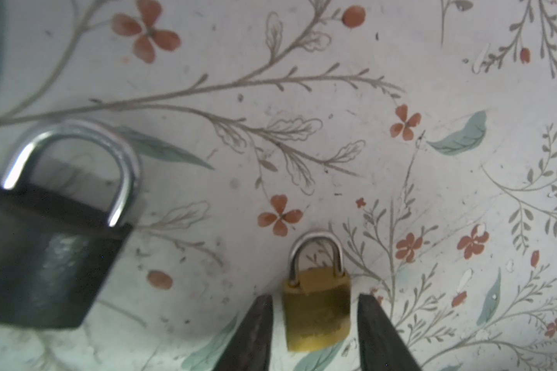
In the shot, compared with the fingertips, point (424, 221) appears higher.
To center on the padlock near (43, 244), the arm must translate left.
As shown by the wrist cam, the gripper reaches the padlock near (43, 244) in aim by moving up.
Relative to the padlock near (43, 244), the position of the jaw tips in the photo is lower.
